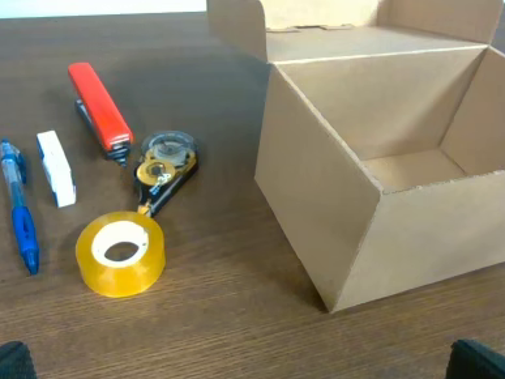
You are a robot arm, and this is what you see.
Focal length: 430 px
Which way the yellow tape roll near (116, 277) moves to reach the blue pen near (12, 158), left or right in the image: left.
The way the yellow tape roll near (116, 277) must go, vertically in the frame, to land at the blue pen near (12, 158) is up.
